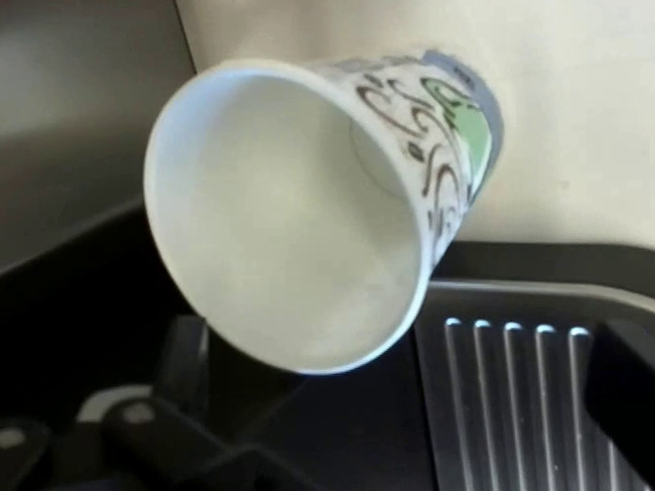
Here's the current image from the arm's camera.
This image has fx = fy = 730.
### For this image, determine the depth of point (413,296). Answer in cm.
The camera is 18.3 centimetres from point (413,296).

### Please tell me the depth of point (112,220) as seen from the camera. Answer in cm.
Somewhere near 28.0 centimetres.

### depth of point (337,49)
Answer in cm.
Around 29.2 centimetres.

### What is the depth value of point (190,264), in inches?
That's 8.4 inches.

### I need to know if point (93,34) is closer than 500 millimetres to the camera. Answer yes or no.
Yes

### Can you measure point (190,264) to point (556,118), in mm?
Best guess: 139 millimetres.

